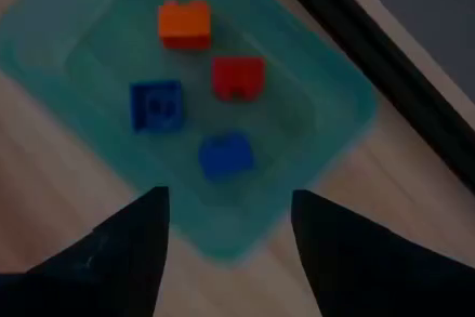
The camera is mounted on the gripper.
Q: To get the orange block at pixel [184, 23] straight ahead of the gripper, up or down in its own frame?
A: Up.
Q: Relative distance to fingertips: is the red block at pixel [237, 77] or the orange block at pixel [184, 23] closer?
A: The red block.
